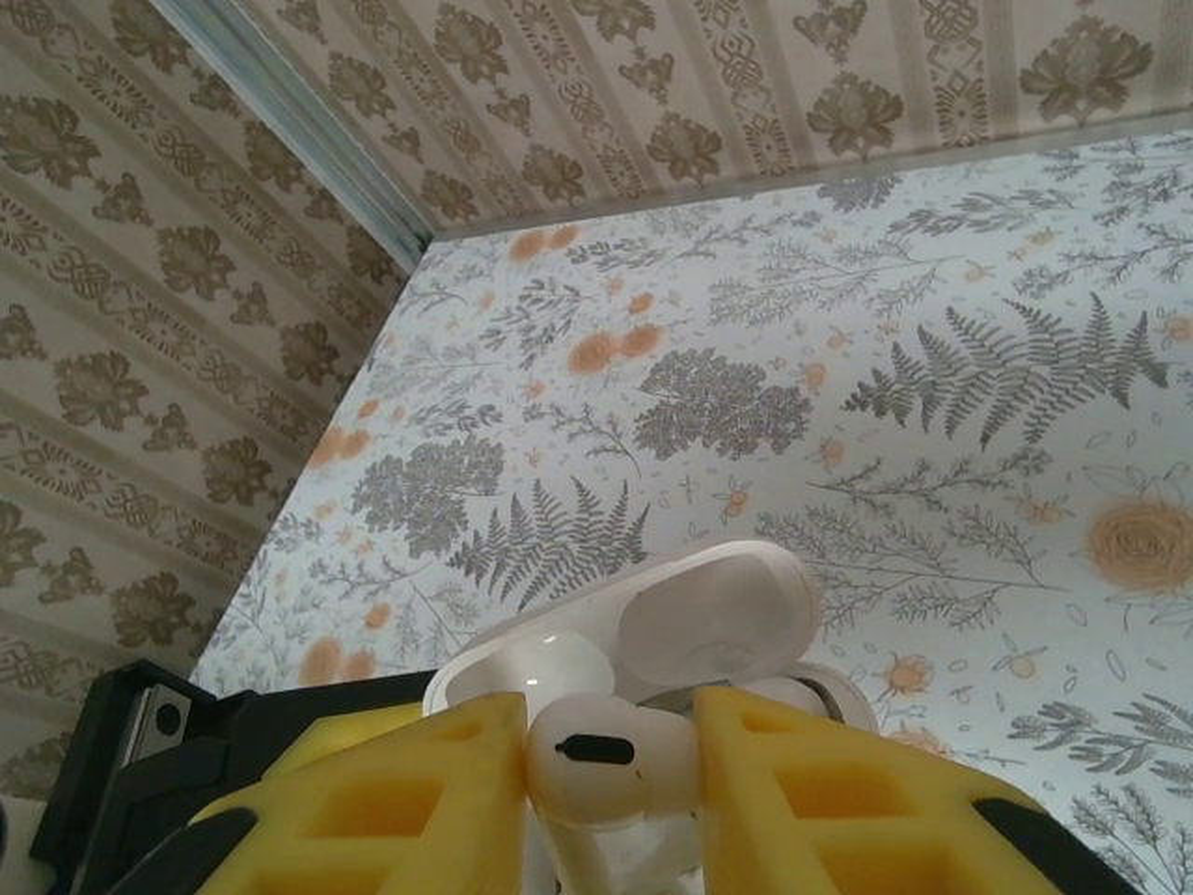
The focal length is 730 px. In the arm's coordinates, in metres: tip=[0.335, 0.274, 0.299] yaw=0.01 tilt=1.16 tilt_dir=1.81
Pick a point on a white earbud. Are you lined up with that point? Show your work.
White earbud: pixel (593, 761)
Where the gripper would land if lowered vertically: (611, 724)
Offset right in the picture ≈ 0.003 m
Offset up in the picture ≈ -0.007 m
Picture right, in the arm's axes = (cos(yaw), sin(yaw)) = (cos(0.01), sin(0.01)) = (1.000, 0.010)
Picture up, in the arm's axes = (-sin(yaw), cos(yaw)) = (-0.010, 1.000)
Move = offset right × picture right + offset up × picture up = 0.003 × (1.000, 0.010) + (-0.007) × (-0.010, 1.000) = (0.003, -0.007) m
Goal = tip + move = (0.335, 0.274) + (0.003, -0.007) = (0.338, 0.267) m
Distance to move = √(0.003² + (-0.007)²) = 0.008 m
Lined up (within 0.02 m)? 0.008 < 0.02, so yes
